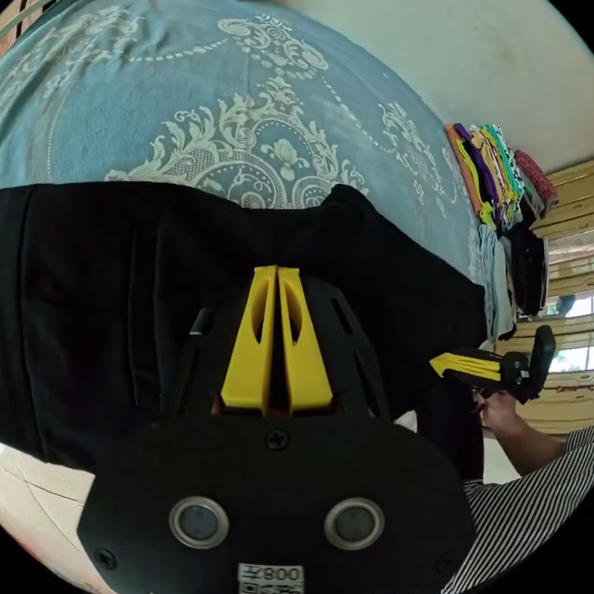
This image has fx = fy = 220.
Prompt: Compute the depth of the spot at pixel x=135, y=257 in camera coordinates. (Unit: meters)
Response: 0.166

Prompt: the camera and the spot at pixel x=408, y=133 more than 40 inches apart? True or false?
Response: false

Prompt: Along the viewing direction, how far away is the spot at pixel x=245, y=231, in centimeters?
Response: 23.1

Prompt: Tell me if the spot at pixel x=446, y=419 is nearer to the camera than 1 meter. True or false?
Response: true

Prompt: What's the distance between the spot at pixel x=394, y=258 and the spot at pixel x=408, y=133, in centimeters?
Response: 58.8

